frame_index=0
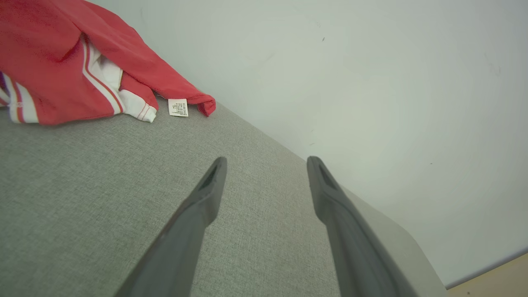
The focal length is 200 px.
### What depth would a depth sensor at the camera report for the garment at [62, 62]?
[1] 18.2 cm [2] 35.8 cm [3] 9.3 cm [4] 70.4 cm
[1] 18.2 cm

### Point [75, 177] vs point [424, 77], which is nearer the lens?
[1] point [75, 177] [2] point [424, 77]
[1] point [75, 177]

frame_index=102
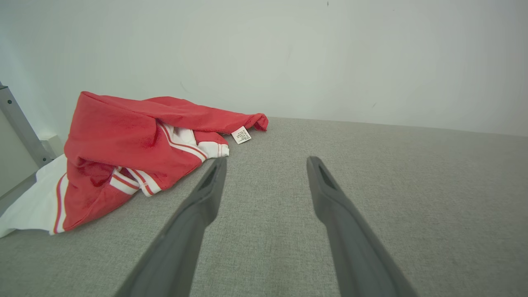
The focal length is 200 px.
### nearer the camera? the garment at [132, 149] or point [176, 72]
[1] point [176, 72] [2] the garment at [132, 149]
[2] the garment at [132, 149]

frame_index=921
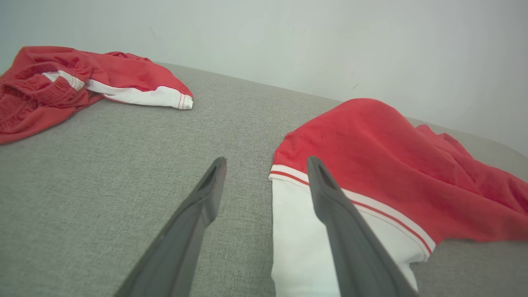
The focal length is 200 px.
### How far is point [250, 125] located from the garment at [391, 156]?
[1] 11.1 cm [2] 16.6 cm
[2] 16.6 cm

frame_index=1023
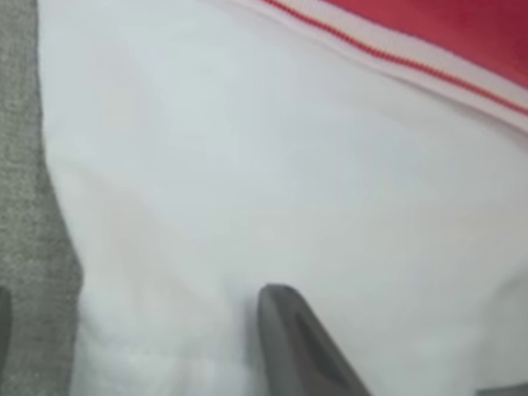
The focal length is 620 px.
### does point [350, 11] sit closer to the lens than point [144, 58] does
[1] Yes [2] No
[2] No

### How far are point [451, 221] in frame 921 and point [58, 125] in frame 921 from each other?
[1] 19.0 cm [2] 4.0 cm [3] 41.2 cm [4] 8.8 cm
[3] 41.2 cm

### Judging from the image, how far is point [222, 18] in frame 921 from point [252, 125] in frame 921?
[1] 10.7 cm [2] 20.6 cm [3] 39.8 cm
[3] 39.8 cm

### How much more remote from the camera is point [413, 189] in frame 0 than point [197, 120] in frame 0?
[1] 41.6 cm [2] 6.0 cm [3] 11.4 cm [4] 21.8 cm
[1] 41.6 cm

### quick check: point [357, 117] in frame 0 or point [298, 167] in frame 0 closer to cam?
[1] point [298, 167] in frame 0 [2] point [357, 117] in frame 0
[1] point [298, 167] in frame 0

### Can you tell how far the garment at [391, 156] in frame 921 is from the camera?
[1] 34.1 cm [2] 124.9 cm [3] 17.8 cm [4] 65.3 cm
[3] 17.8 cm

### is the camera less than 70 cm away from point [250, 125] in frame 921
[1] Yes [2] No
[1] Yes

